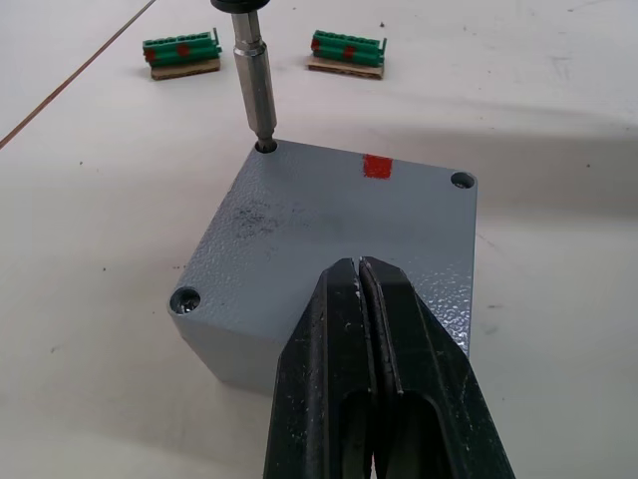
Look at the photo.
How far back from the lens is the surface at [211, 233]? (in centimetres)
11.0
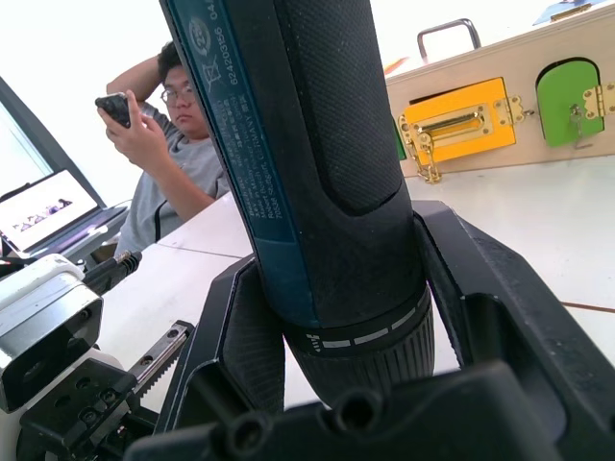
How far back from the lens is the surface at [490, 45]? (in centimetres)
33.9
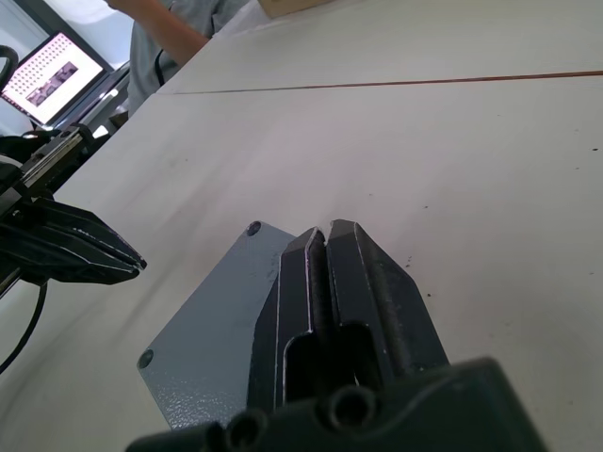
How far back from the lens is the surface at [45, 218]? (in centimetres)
17.5
